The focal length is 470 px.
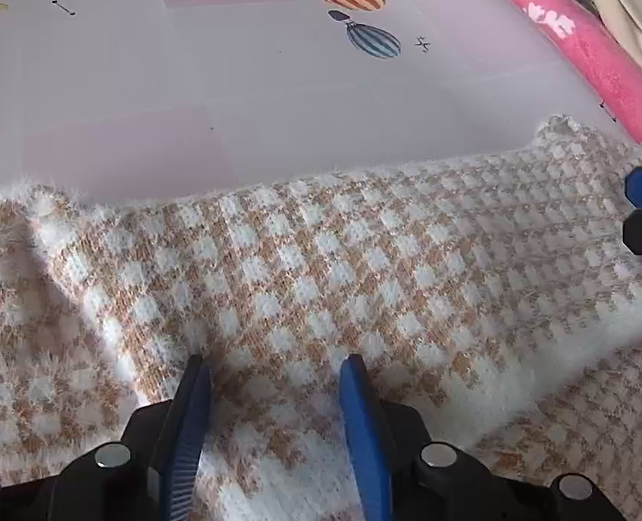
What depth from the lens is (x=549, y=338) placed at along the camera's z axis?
0.15 meters

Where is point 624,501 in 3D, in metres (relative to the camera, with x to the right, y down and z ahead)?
(0.113, 0.087, 0.127)

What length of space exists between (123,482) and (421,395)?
8.3cm

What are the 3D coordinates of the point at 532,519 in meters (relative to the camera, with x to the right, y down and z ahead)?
(0.038, 0.045, 0.067)

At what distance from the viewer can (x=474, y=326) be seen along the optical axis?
5.46 inches

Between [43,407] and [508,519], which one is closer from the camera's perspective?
[508,519]

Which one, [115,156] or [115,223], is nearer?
[115,223]

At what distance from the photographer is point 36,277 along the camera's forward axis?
0.12 meters

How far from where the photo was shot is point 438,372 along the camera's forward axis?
0.13m

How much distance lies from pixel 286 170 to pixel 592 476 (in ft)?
0.58

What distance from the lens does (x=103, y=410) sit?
0.11 meters

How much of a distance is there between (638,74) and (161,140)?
17.32 inches

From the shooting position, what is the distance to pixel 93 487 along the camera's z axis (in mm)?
64

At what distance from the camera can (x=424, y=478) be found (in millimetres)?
74

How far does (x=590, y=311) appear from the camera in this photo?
0.545ft

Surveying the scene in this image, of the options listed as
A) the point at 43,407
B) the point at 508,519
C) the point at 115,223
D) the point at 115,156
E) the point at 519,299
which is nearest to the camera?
the point at 508,519

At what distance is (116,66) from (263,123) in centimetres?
9.0

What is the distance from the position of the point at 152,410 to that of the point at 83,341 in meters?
0.04

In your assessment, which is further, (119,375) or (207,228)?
(207,228)

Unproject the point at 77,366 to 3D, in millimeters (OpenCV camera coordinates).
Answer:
(-67, 30, 114)

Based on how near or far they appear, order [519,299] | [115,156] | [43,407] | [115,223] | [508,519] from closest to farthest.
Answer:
[508,519], [43,407], [115,223], [519,299], [115,156]

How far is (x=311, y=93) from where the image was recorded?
247mm

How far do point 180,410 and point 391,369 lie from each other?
6.1cm
